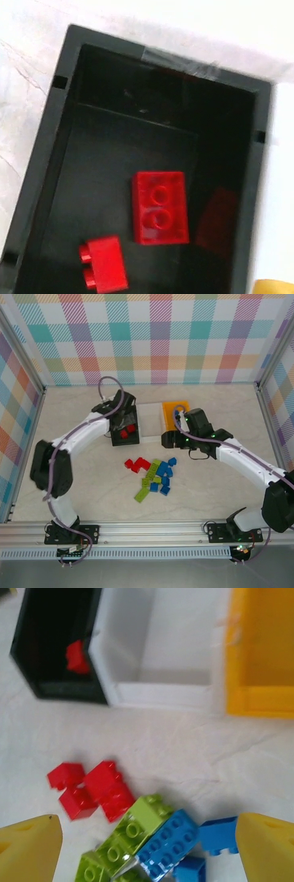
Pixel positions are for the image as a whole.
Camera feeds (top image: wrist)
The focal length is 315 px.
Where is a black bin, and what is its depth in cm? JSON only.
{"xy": [35, 218], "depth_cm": 15.6}
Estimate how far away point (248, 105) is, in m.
0.173
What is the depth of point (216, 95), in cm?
17.9
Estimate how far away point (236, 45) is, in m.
0.264
